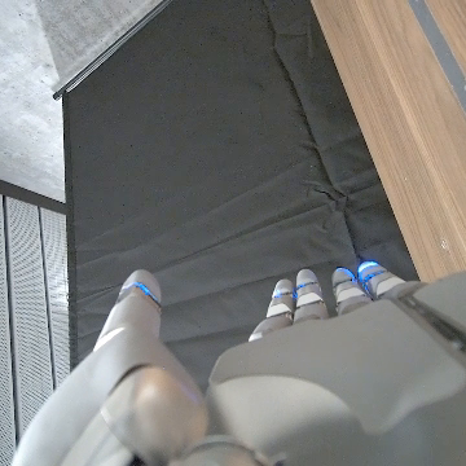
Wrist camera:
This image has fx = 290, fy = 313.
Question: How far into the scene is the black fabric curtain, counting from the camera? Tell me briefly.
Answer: It's roughly 72.5 cm from the lens.

